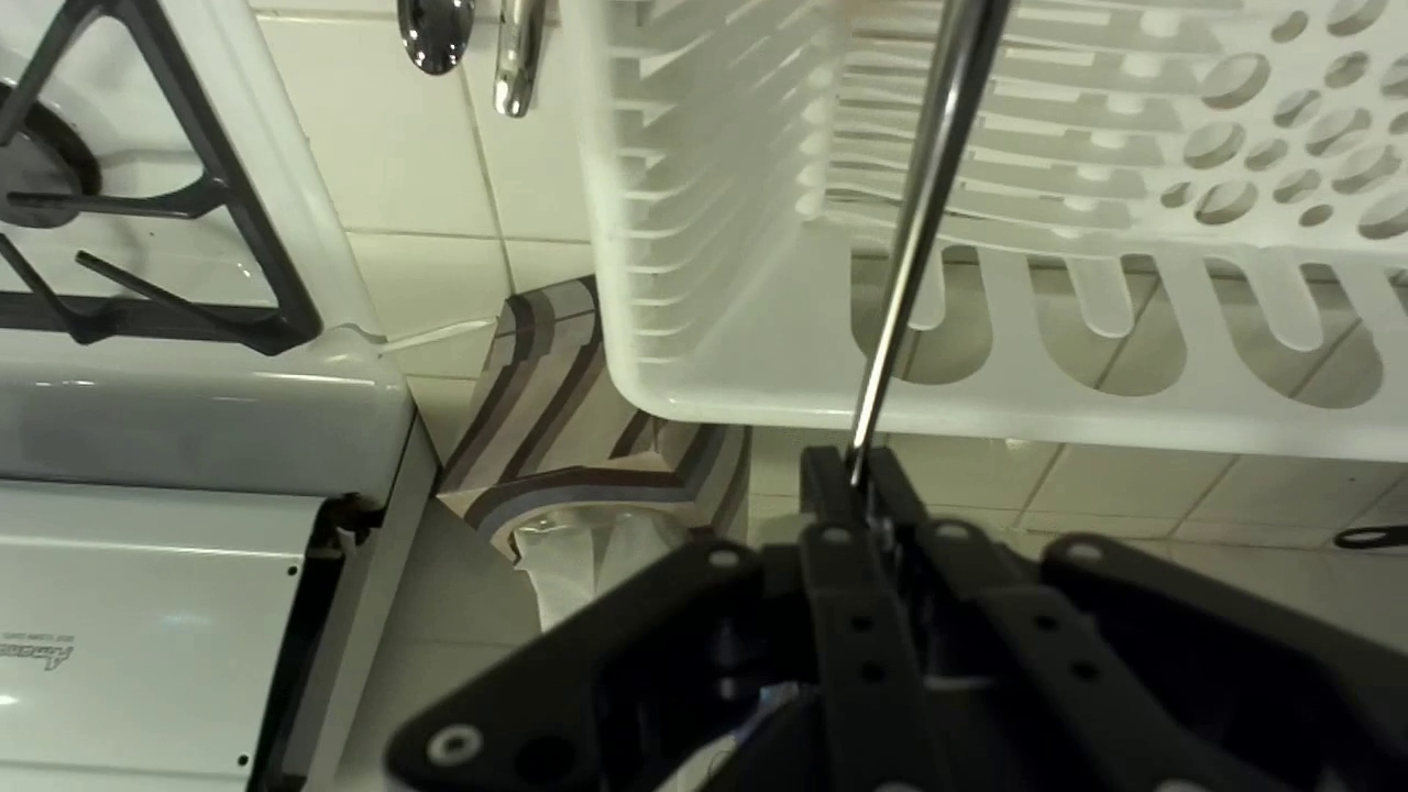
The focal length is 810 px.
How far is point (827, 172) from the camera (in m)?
0.363
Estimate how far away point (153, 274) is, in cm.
48.5
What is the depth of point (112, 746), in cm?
40.0
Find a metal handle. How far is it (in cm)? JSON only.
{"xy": [520, 34], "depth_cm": 33.0}
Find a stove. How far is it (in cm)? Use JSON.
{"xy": [217, 460], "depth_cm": 56.6}
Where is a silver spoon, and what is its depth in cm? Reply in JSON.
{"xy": [447, 40], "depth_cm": 32.0}
